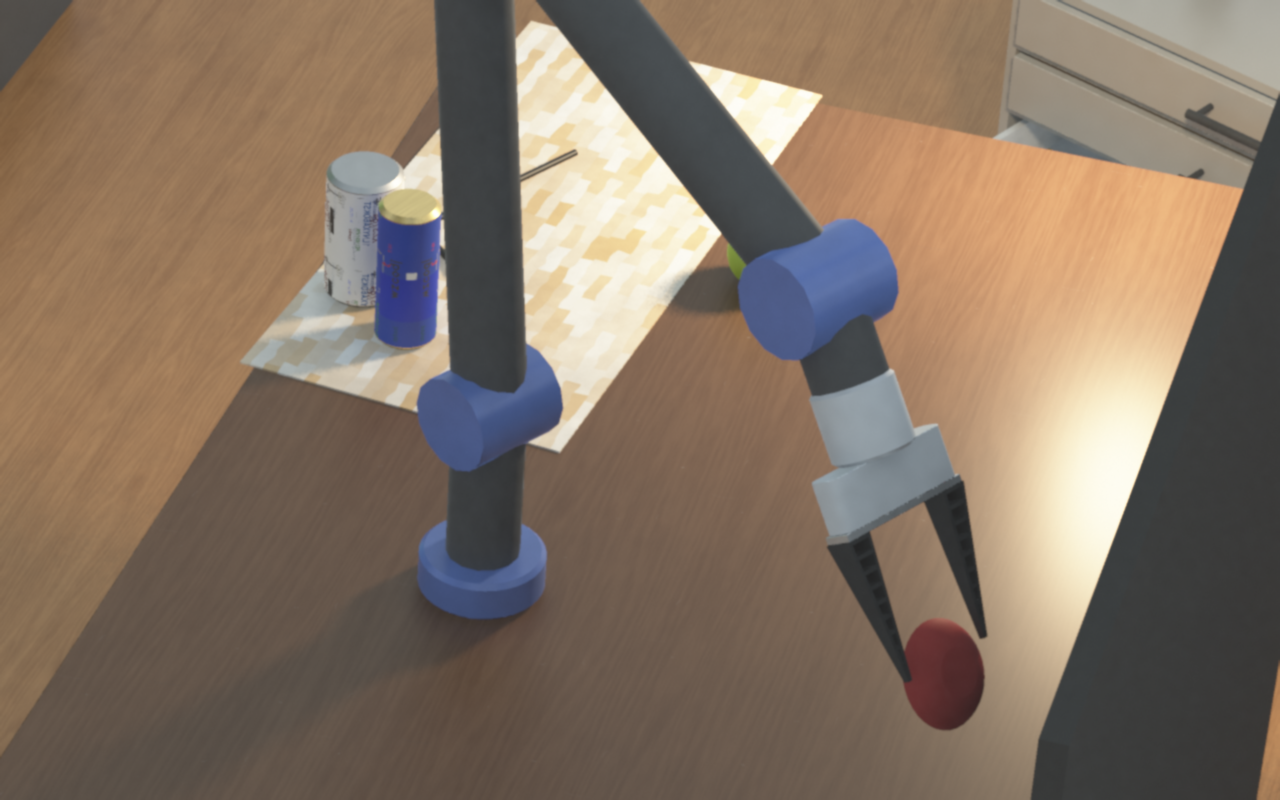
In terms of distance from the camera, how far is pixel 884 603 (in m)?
3.540

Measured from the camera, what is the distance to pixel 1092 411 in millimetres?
4229

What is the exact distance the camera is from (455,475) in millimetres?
3900

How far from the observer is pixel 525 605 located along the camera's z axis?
3.948 metres

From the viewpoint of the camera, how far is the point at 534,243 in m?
4.390

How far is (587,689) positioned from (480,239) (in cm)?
37.0

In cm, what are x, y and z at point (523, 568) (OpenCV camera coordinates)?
(-9.2, 13.3, 394.3)

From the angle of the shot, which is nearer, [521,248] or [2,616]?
[521,248]

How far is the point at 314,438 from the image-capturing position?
4.132 metres

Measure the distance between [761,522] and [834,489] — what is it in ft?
1.839

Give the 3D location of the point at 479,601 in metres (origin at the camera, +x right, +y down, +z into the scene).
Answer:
(-0.126, 0.158, 3.928)

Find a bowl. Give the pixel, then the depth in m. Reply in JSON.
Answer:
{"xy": [944, 674], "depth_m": 3.565}

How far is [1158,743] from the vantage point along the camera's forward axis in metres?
3.733

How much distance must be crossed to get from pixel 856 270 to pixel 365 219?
82.0cm

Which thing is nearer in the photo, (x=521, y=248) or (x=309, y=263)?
(x=521, y=248)

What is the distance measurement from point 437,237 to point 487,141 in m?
0.465

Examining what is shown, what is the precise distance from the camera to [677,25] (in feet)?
20.461

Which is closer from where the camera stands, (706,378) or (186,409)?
(706,378)
